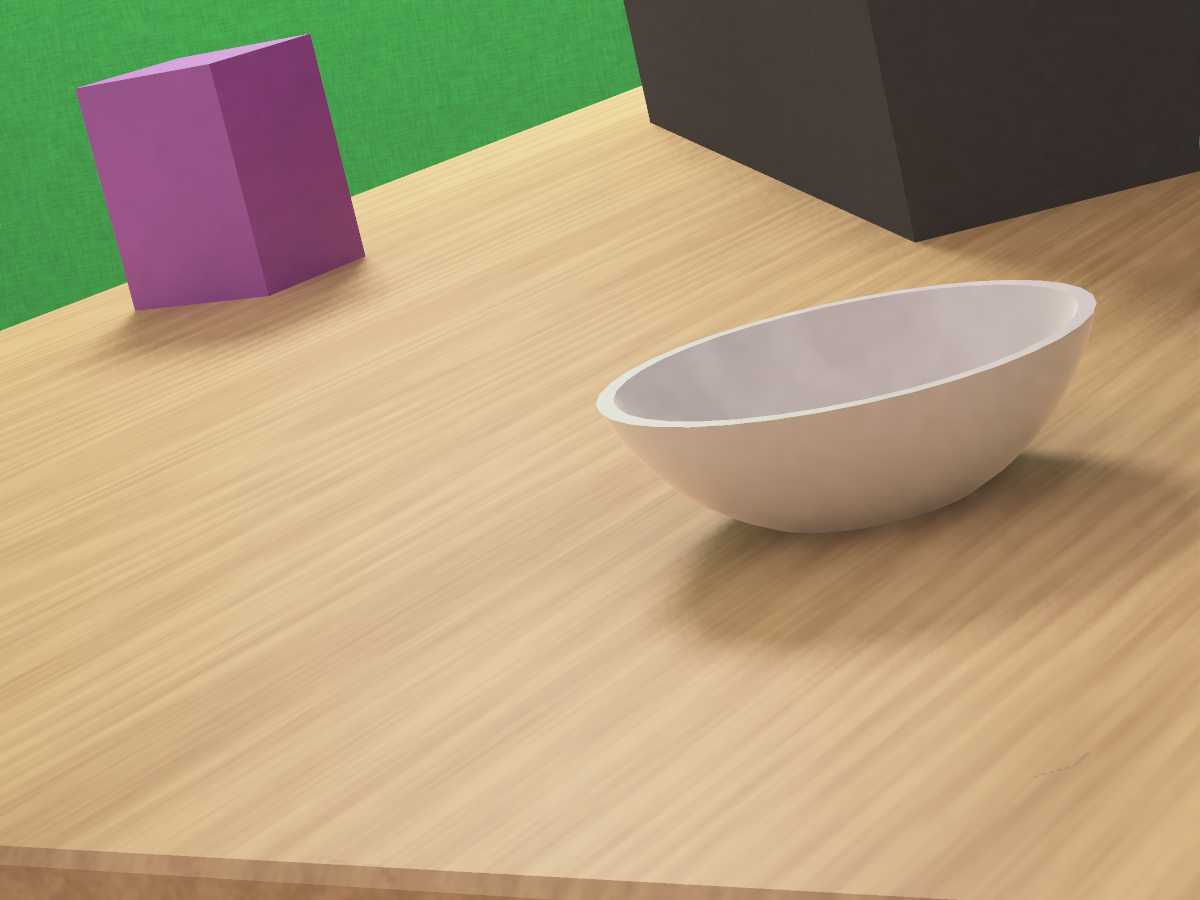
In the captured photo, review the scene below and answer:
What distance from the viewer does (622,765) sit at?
358 mm

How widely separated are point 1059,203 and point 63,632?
0.999 ft

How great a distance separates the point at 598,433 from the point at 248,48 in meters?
0.353

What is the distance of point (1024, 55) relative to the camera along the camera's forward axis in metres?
0.678

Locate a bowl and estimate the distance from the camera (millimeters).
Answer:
(861, 439), 417 millimeters

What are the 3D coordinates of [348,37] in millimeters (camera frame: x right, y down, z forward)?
(-289, -475, 3109)

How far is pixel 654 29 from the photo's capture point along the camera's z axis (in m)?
1.003

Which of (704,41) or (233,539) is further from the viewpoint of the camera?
(704,41)

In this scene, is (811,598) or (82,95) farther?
(82,95)

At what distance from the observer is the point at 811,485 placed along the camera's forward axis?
425mm

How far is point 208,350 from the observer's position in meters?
0.770

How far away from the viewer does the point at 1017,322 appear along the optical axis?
1.552 feet

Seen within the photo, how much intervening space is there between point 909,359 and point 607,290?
0.780ft

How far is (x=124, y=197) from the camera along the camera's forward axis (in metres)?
0.868

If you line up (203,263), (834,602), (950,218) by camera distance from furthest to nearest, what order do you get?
1. (203,263)
2. (950,218)
3. (834,602)

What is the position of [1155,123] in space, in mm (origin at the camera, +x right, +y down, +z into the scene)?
(141, -83, 687)

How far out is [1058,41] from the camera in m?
0.679

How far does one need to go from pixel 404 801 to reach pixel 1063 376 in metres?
0.136
